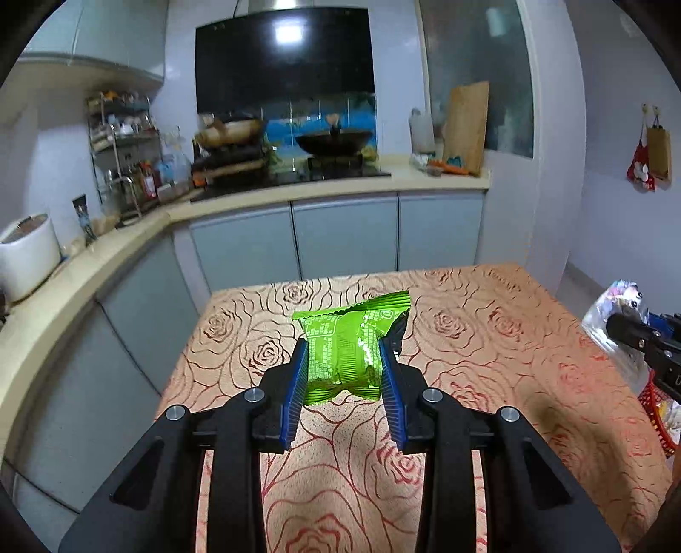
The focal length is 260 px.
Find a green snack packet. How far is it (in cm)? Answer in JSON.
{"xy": [344, 337], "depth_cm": 11.1}
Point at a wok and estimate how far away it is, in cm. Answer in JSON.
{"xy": [344, 143], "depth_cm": 88.4}
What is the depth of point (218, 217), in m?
0.79
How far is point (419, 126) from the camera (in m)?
1.16
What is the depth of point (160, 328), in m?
0.64
